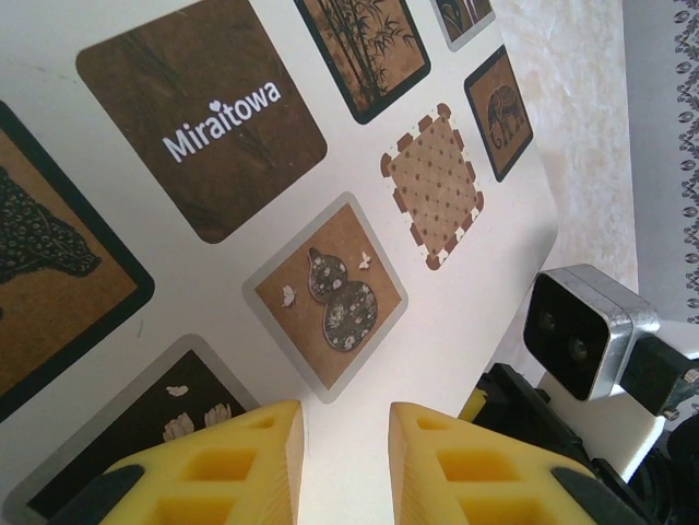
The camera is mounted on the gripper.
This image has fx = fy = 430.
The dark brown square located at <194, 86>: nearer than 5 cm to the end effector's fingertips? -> no
